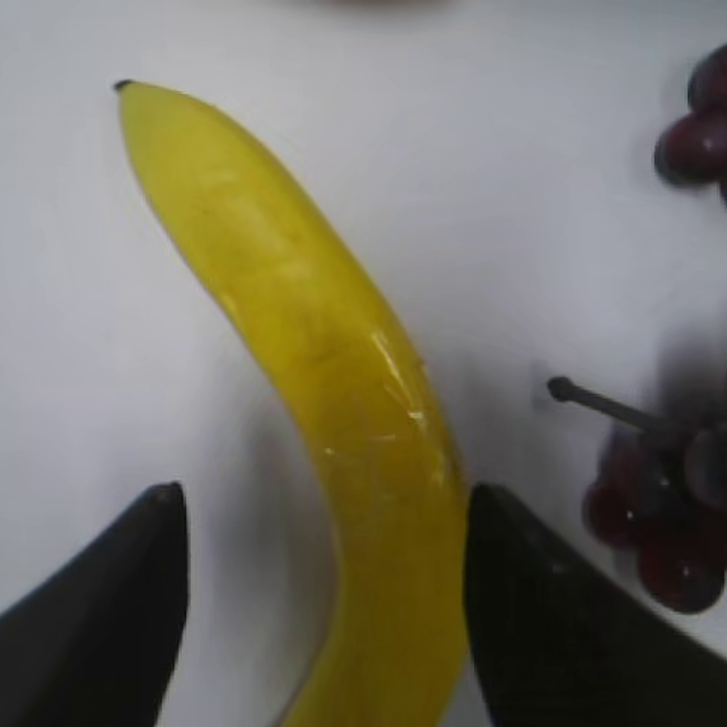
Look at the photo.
Input: How far left or right should I steer the arm to line up with the banana at (311, 349)?
Output: Just about 0.3 centimetres left.
Input: Project the fingertip-to-banana at (311, 349) vector onto the approach axis: how long is it?
Output: Looks like 2.5 centimetres.
